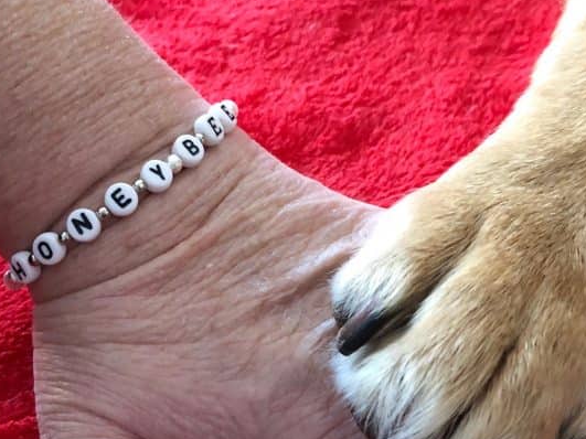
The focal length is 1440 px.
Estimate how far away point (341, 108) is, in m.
0.363
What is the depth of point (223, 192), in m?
0.305
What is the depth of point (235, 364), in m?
0.290
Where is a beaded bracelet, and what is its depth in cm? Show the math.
Location: (124, 196)
Edge pixels: (4, 282), (236, 110)
Size in pixels = √((236 - 4)² + (282 - 110)²) = 289 px
True size ≈ 6.0 cm
Depth = focal length × true size / size in pixels = 1440 × 6.0 / 289 = 29.9 cm
